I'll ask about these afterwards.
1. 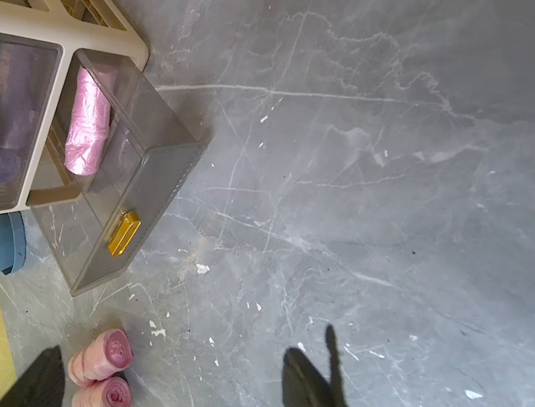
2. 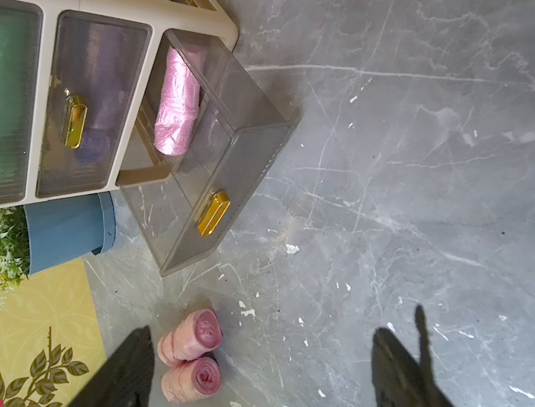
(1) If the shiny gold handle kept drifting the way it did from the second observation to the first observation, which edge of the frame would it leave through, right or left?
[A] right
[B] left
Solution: B
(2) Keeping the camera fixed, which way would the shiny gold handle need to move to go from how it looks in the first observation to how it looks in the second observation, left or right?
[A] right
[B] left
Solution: A
